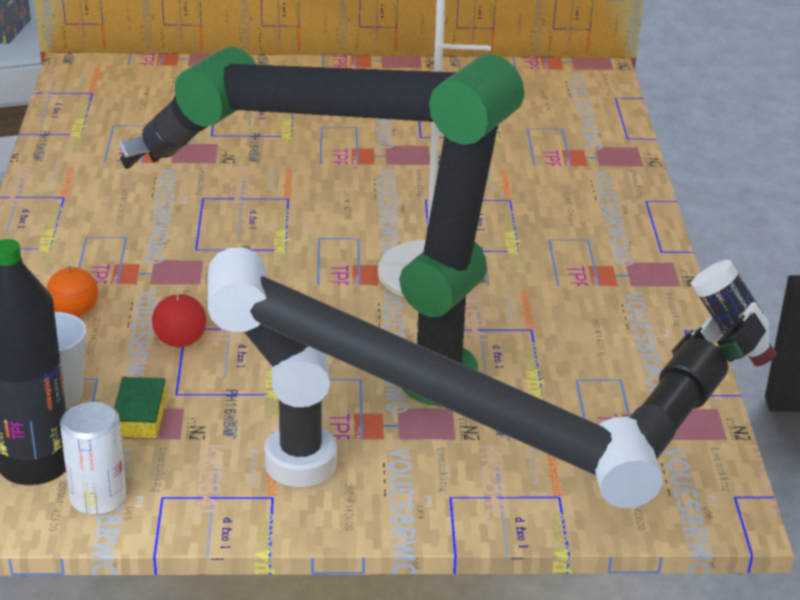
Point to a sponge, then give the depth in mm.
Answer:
[140, 406], 2000 mm

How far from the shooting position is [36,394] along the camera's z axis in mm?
1850

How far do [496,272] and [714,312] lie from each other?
0.50m

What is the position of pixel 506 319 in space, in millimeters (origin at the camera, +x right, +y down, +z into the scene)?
(147, 27, 2227)

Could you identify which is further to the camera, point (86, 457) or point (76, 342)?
point (76, 342)

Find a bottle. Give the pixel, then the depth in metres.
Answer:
[28, 375], 1.831 metres

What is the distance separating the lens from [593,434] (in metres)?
1.70

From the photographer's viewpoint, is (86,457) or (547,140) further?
(547,140)

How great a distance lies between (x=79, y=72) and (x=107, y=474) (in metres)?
1.15

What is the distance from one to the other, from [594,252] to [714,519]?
0.58 meters

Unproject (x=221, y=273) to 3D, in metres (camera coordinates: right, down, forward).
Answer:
(-0.197, -0.029, 1.783)

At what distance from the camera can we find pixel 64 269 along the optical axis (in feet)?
7.18

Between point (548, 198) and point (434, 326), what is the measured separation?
1.799 ft

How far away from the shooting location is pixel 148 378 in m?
2.05

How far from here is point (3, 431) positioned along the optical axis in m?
1.88

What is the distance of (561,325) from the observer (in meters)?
2.22

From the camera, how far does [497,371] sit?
2129 mm

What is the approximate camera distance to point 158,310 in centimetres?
212.6

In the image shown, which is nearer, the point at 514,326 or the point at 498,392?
the point at 498,392
